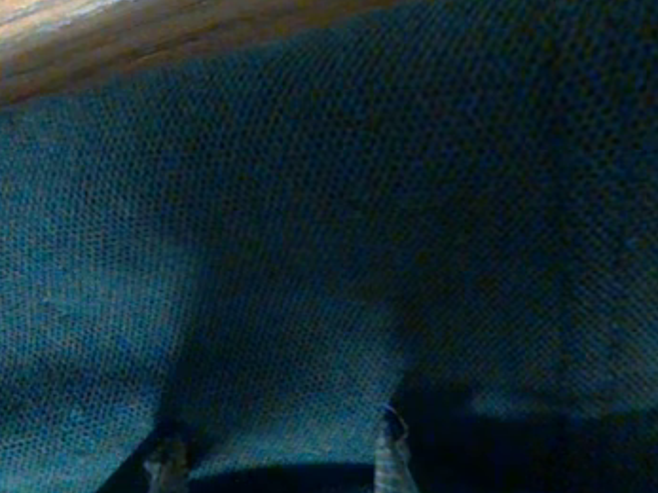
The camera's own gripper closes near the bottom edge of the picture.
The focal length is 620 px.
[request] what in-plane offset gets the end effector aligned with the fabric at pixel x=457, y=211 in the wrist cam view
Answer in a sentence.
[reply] That's 0.023 meters right and 0.043 meters up.
